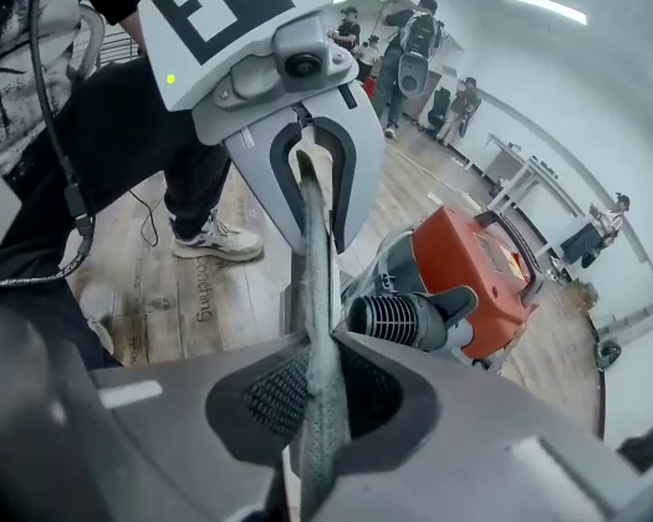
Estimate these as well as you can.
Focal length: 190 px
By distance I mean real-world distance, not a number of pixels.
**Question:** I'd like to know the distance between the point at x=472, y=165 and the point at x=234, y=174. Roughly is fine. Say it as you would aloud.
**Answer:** Four thousand six hundred forty-five millimetres.

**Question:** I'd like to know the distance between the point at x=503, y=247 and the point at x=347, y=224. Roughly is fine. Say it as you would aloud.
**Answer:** Three hundred ten millimetres.

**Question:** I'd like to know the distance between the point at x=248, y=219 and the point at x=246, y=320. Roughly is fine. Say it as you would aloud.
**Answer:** Three hundred sixty-three millimetres.

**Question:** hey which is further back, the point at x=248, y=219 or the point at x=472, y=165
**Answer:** The point at x=472, y=165.

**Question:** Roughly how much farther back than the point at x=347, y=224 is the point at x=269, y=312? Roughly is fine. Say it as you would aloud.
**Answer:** Three hundred seventy-seven millimetres.

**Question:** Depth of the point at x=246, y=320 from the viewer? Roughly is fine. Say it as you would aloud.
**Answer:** Four hundred seventy-seven millimetres.

